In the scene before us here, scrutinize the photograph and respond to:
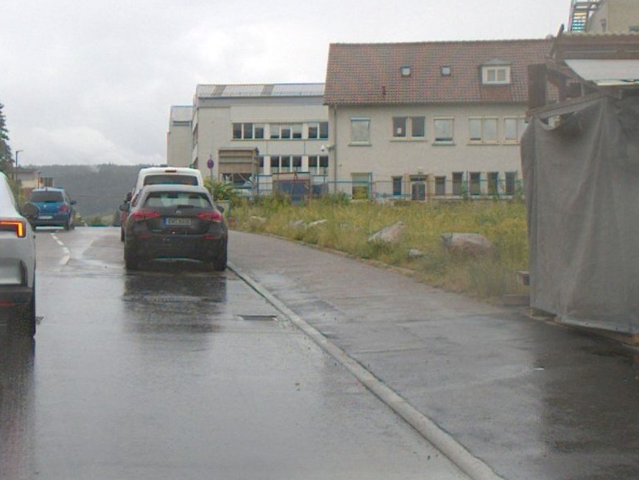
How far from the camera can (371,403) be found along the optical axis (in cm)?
916

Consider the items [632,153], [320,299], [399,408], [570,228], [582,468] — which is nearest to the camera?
[582,468]

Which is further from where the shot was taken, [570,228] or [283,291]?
[283,291]

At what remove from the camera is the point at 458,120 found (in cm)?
7897

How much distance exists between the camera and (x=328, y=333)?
13208mm

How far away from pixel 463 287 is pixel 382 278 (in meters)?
2.38

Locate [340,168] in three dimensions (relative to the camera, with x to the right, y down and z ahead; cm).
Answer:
(122, -408, 7949)

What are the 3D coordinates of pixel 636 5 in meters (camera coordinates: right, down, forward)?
(18.17, -12.96, 78.20)

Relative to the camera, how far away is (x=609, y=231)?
11727mm

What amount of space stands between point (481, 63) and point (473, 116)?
10.8 ft

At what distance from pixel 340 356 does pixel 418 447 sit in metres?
3.89

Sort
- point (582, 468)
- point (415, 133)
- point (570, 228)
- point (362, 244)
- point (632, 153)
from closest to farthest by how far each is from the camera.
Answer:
point (582, 468)
point (632, 153)
point (570, 228)
point (362, 244)
point (415, 133)

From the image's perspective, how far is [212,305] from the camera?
22455mm

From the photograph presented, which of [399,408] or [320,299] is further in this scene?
[320,299]

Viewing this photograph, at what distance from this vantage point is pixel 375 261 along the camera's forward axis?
74.5 ft

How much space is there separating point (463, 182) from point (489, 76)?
20.8 ft

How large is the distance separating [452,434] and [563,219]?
5179 millimetres

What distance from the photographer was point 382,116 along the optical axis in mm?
79265

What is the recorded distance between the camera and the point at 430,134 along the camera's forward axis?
259 ft

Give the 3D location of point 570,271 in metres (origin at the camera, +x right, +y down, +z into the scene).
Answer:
(2.36, 0.27, 12.84)

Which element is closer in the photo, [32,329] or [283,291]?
[32,329]

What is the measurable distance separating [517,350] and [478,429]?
3119mm

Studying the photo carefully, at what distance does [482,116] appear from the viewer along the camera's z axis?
78.9m
